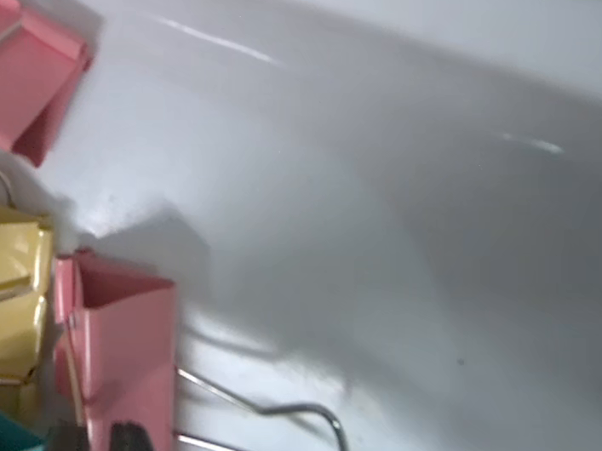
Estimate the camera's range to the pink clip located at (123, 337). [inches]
About 4.0 inches.

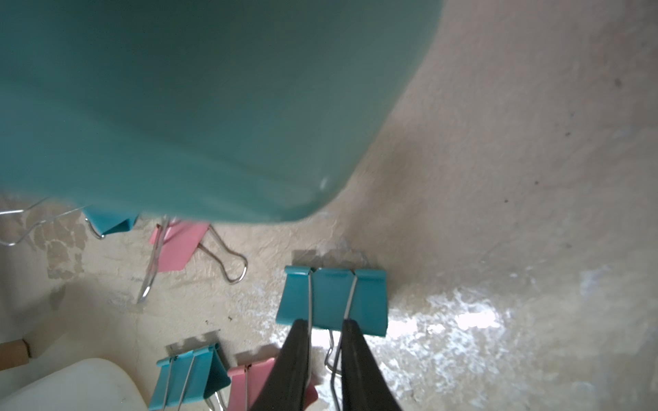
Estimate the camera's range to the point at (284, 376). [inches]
About 2.6 inches.

